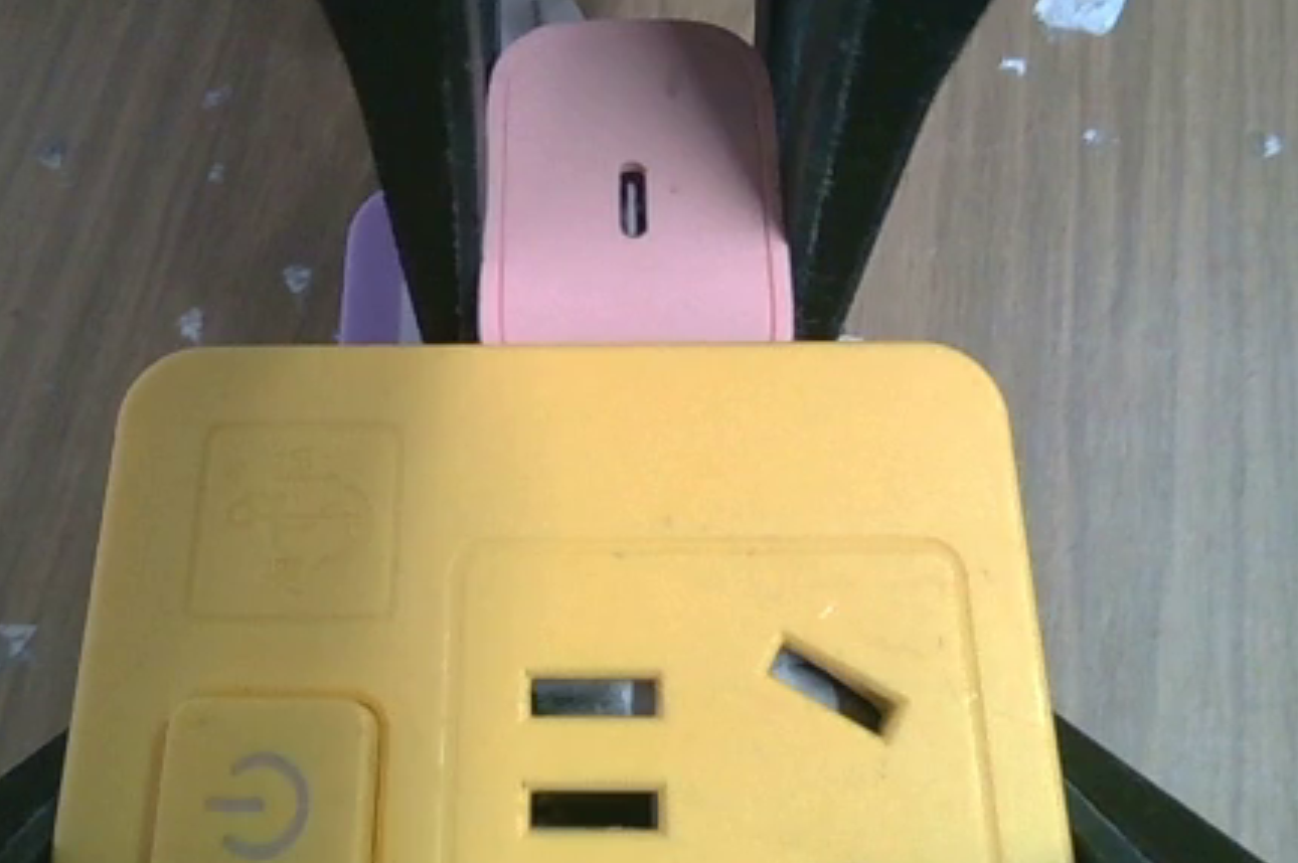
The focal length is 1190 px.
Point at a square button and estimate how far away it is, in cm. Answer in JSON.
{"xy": [264, 840], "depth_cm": 6.6}
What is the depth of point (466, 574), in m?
0.073
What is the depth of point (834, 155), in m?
0.101
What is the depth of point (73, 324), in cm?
18.7
